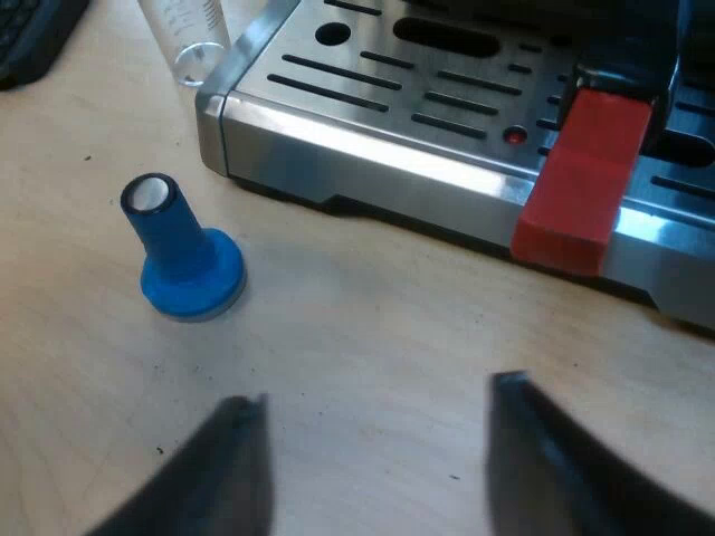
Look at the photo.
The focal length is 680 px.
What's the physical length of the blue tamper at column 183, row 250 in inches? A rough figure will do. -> Around 3 inches
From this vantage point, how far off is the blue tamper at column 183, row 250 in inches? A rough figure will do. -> Around 12 inches
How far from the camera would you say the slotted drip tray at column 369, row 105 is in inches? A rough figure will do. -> Around 13 inches
